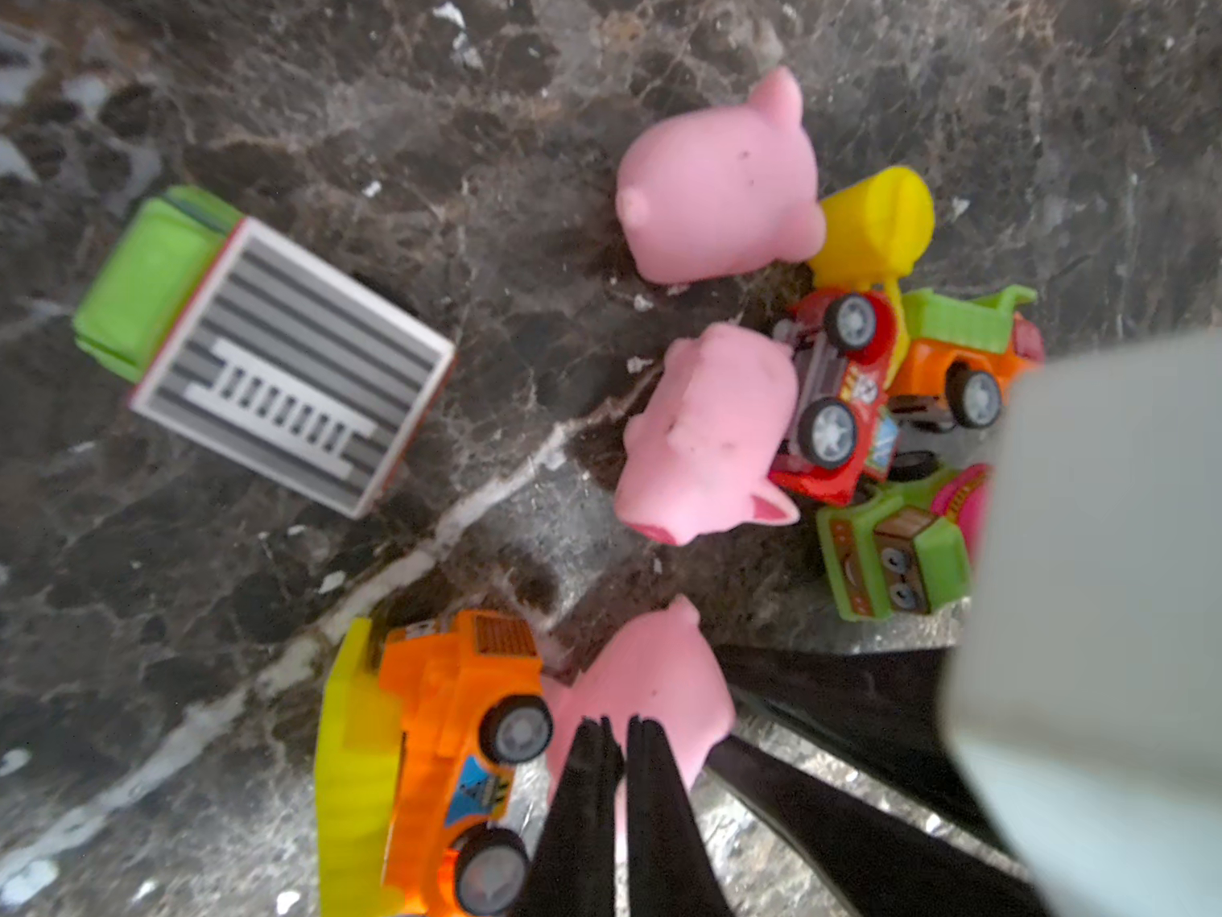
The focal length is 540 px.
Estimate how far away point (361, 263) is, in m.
0.104
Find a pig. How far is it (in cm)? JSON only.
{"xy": [647, 679], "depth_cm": 11.3}
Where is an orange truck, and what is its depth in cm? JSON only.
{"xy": [449, 745], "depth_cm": 9.0}
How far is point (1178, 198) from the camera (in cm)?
19.3
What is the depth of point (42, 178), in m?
0.087
